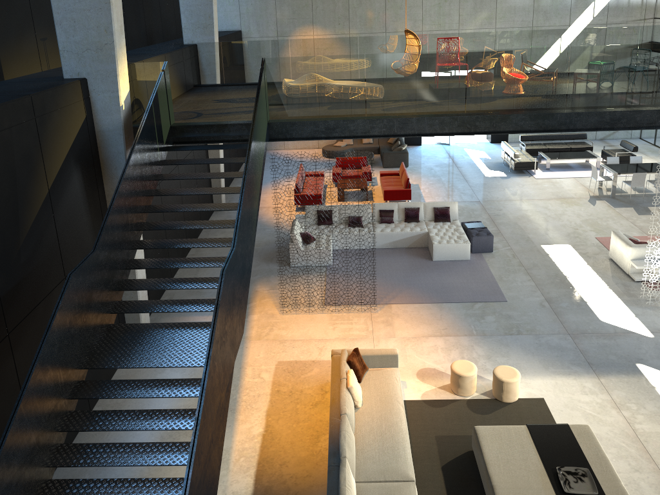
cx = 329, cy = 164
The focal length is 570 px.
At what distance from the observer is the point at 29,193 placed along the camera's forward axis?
711cm

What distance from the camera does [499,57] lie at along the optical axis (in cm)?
2241

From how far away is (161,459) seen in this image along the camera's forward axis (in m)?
5.77

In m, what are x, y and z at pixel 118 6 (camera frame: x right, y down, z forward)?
(-3.25, -2.44, 8.72)

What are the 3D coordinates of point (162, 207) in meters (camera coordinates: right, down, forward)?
(-2.60, 0.66, 8.79)

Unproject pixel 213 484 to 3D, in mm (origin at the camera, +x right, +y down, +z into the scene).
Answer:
(-1135, 3099, 5486)

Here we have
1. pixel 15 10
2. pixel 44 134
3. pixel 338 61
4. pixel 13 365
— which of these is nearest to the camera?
pixel 13 365

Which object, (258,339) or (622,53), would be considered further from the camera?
(622,53)

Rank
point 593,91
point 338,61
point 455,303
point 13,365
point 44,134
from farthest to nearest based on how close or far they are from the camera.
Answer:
point 338,61 > point 593,91 > point 455,303 > point 44,134 > point 13,365

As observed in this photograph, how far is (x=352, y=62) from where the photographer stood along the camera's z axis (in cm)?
2717

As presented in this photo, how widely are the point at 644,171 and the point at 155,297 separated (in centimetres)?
1372

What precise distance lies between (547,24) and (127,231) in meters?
18.8

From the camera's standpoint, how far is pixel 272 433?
803 cm

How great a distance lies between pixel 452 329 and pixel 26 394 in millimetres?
7187

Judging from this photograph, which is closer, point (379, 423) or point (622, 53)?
point (379, 423)

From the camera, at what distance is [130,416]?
6.17 meters

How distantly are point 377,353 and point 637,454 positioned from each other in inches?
144

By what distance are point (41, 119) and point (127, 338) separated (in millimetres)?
3069

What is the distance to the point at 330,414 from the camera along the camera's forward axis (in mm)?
7506

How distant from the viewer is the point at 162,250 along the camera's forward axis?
12.0m

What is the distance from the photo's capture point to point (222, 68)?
98.4 ft

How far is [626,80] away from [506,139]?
10.3m

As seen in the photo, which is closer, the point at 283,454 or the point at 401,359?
the point at 283,454
